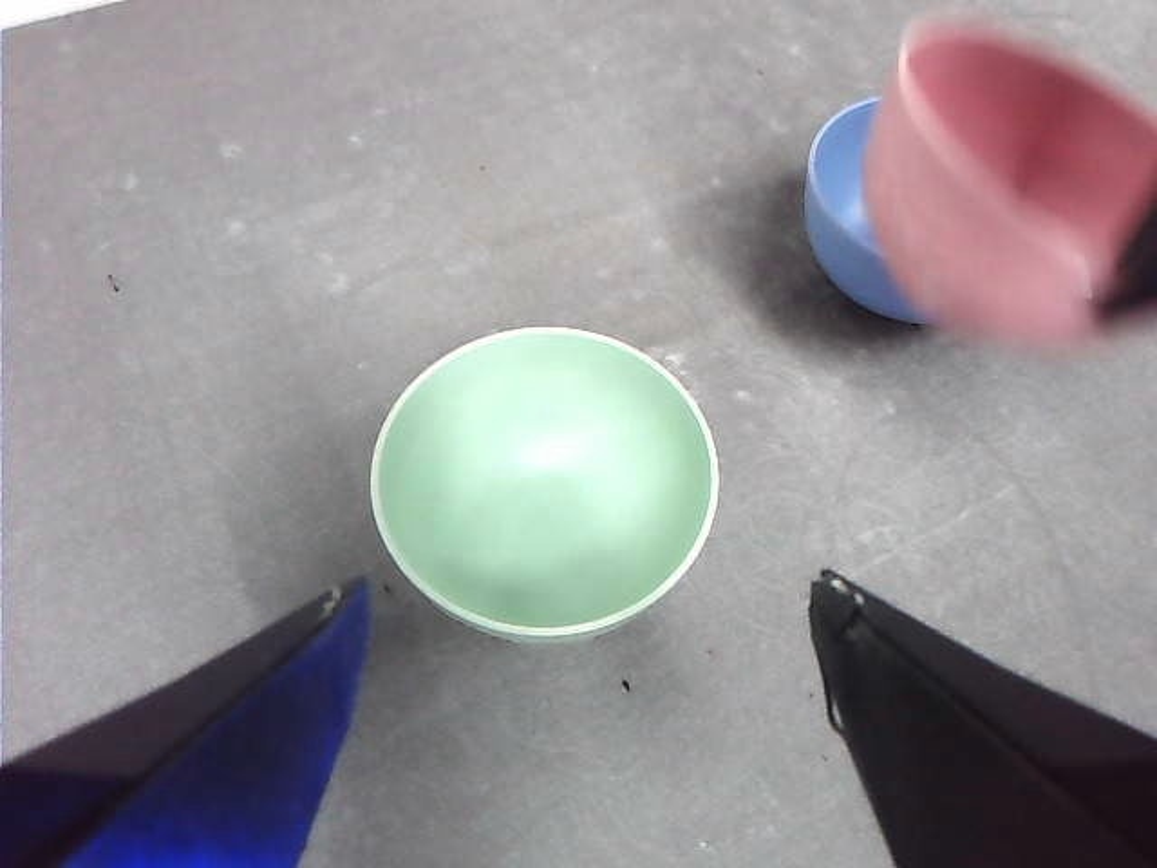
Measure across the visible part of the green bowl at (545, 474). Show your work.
True span ~ 15.0 cm
Edges: (371, 483), (716, 483)
Span in the image = 716 - 371 = 345 px
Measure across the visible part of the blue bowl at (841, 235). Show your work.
True span ~ 12.0 cm
Edges: (832, 118), (874, 312)
Span in the image = sqrt((874 - 832)**2 + (312 - 118)**2) = 198 px
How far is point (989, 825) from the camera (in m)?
0.09
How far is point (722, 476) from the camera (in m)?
0.45
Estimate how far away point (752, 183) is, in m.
0.56
